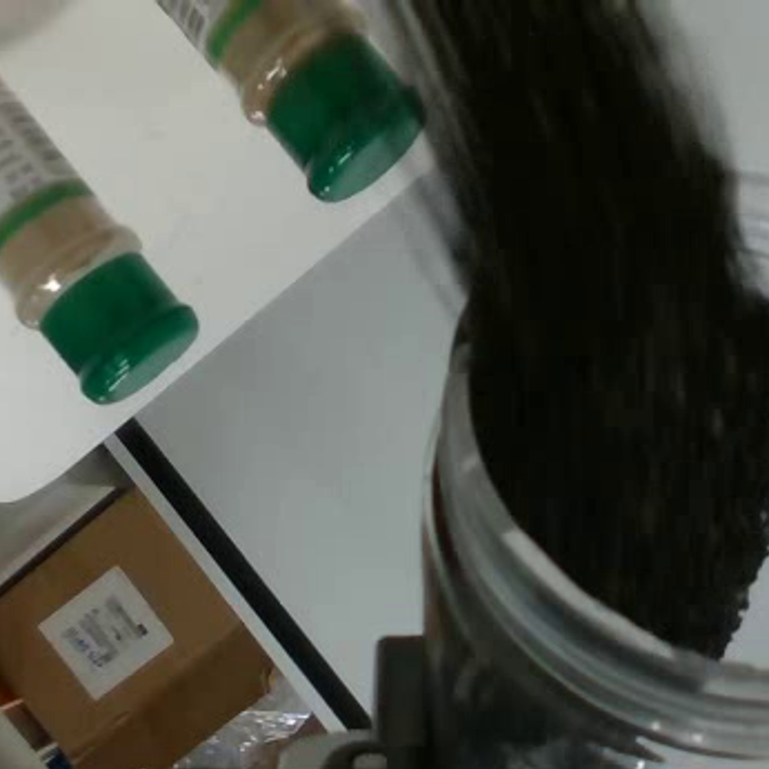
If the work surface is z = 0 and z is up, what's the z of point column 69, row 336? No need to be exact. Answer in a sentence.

Its height is 3 in.

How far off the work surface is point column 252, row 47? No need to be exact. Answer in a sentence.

Its height is 3 in.

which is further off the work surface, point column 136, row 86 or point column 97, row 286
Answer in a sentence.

It's point column 97, row 286.

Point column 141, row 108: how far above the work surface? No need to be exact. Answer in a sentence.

It's 0 in up.

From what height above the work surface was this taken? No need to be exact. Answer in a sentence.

The camera is at 8 in.

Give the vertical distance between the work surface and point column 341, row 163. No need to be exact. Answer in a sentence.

Its height is 4 in.

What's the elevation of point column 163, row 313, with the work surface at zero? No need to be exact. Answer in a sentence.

Its height is 4 in.

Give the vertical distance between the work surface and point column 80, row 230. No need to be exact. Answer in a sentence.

Its height is 3 in.

